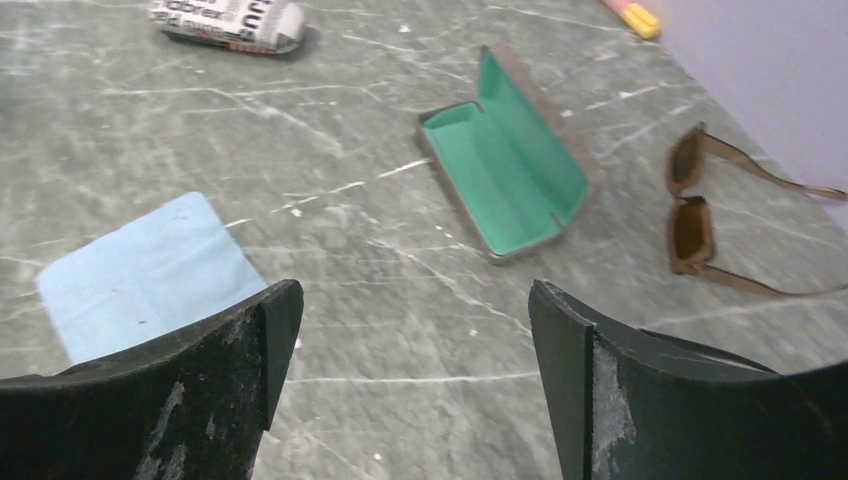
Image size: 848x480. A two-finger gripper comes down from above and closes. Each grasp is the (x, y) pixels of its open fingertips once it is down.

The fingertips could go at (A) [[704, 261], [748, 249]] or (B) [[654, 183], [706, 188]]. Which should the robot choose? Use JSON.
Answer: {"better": "B", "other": "finger_hits_object"}

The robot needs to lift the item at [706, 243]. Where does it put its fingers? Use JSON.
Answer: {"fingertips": [[658, 197], [699, 186]]}

